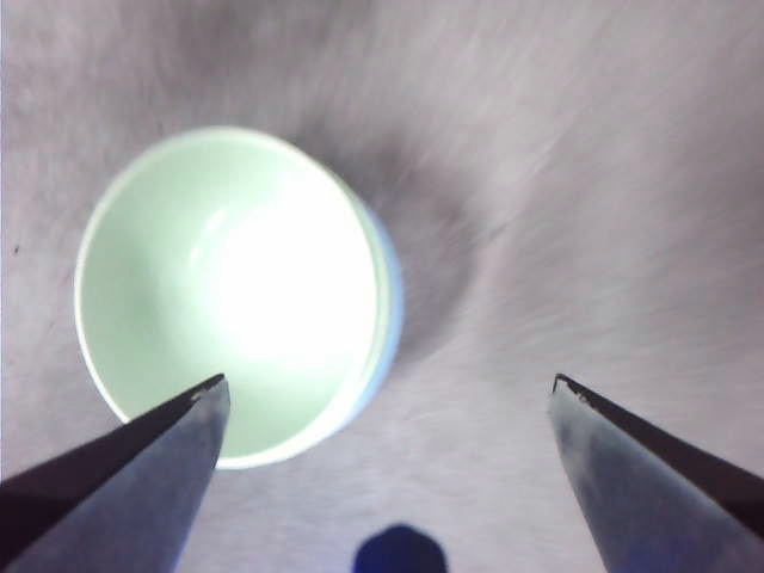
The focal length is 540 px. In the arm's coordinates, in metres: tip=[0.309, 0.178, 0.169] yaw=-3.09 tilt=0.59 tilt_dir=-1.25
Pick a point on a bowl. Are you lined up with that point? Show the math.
Bowl: at (232, 259)
Where the gripper would land: (440, 391)
Offset right in the image ≈ -0.109 m
Offset up in the image ≈ 0.068 m
Image right, in the arm's axes = (cos(yaw), sin(yaw)) = (cos(-3.09), sin(-3.09)) = (-0.999, -0.052)
Image up, in the arm's axes = (-sin(yaw), cos(yaw)) = (0.052, -0.999)
Move = offset right × image right + offset up × image up = -0.109 × (-0.999, -0.052) + 0.068 × (0.052, -0.999) = (0.112, -0.062) m
New position = tip + move = (0.309, 0.178) + (0.112, -0.062) = (0.421, 0.116) m
Distance to move = √(0.112² + (-0.062)²) = 0.128 m
Lined up (within 0.02 m)? 0.128 ≥ 0.02, so no
